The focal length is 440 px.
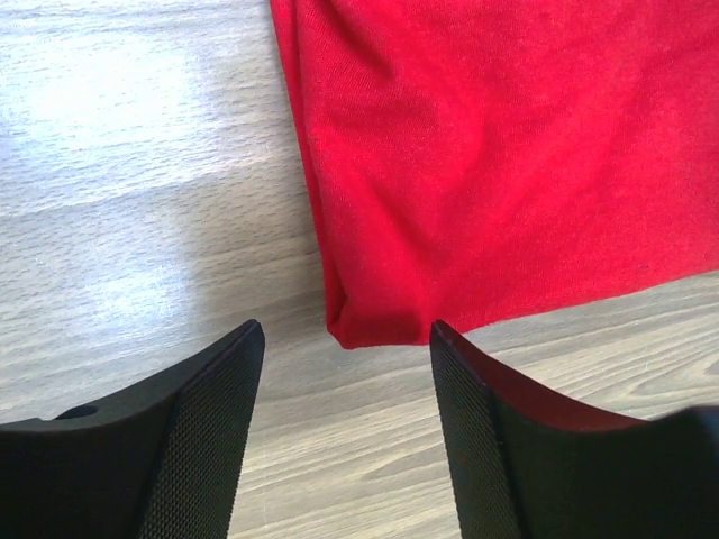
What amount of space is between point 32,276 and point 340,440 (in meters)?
0.133

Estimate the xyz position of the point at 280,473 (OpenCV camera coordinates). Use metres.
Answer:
(-0.036, 0.088, 0.193)

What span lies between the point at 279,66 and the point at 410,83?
41mm

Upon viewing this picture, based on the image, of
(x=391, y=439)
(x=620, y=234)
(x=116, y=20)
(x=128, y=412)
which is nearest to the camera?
(x=128, y=412)

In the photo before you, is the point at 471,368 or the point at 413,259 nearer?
the point at 471,368

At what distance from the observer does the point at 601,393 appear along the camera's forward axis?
0.719ft

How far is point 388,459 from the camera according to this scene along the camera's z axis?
0.204 m

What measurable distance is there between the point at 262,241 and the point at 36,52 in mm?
82

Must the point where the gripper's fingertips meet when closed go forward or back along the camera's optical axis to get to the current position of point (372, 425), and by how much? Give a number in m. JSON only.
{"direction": "forward", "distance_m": 0.045}

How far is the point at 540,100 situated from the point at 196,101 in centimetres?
11.5

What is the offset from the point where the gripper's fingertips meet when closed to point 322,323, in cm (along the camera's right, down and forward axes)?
(-0.9, 0.0, 2.1)

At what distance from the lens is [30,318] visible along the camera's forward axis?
0.146 metres

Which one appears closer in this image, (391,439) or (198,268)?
(198,268)

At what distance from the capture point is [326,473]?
199 millimetres

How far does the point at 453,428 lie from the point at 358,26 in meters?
0.113

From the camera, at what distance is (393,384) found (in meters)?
0.189

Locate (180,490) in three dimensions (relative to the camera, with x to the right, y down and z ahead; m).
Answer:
(-0.034, 0.040, 0.081)

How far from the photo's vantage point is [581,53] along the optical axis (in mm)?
150

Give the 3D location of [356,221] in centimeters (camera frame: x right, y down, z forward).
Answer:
(-0.2, -1.7, 13.8)

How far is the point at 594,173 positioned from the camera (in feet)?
0.552

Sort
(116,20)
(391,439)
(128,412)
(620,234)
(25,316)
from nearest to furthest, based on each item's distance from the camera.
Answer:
(128,412), (116,20), (25,316), (620,234), (391,439)

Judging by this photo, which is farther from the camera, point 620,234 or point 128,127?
point 620,234

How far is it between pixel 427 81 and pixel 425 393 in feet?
0.417

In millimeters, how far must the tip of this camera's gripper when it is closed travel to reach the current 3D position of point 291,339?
30

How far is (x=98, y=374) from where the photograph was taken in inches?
6.23

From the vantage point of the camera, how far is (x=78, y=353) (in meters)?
0.154

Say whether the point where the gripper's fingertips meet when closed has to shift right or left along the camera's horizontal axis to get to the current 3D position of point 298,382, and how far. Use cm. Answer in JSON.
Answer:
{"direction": "left", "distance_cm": 2.0}
